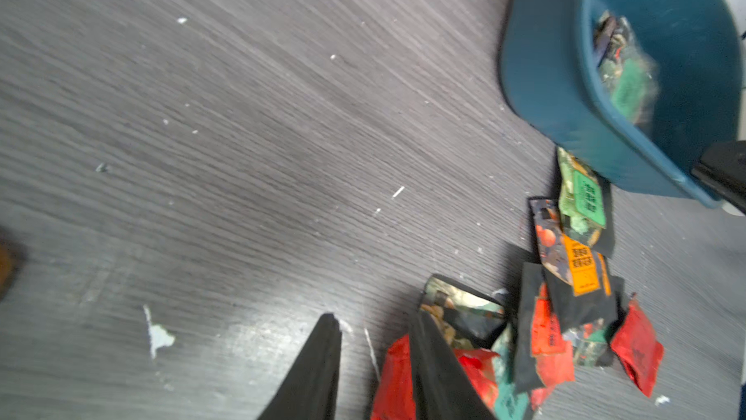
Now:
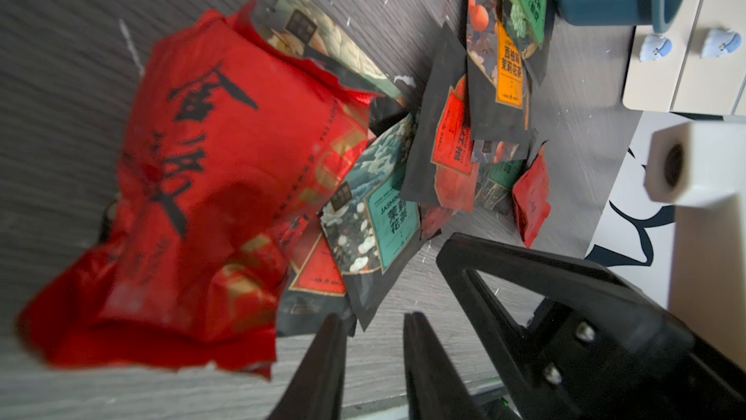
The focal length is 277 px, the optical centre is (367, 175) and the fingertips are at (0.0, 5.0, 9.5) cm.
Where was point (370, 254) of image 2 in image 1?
out of view
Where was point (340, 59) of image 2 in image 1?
[461, 305]
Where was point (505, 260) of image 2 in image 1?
out of view
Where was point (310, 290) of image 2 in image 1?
out of view
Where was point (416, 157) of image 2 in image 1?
[519, 355]
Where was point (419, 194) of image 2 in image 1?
[527, 381]
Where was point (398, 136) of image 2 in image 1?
[504, 344]
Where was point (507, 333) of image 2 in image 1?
out of view
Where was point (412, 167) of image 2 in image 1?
[518, 363]
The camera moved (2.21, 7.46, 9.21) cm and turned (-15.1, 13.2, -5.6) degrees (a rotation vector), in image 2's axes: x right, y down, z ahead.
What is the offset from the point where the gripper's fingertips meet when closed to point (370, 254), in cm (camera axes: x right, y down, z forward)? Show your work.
Match in image 1: out of view, so can't triangulate
Depth ≈ 13.0 cm
Right of the camera ≈ 0.2 cm
Down from the camera ≈ 3.5 cm
Offset = (right, down, depth) − fingertips = (0.2, 3.5, 13.0) − (0.0, 5.0, 9.5) = (0.2, -1.5, 3.5) cm
Is that point where the fingertips would close? no
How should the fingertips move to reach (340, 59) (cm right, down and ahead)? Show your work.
Match in image 1: (461, 305)
Lens distortion: small, but non-square pixels can throw off triangulation
Depth ≈ 11.3 cm
Right of the camera ≈ -1.1 cm
Down from the camera ≈ -4.5 cm
Offset = (right, down, depth) − fingertips = (-1.1, -4.5, 11.3) − (0.0, 5.0, 9.5) = (-1.1, -9.5, 1.8) cm
Is that point where the fingertips would close? no
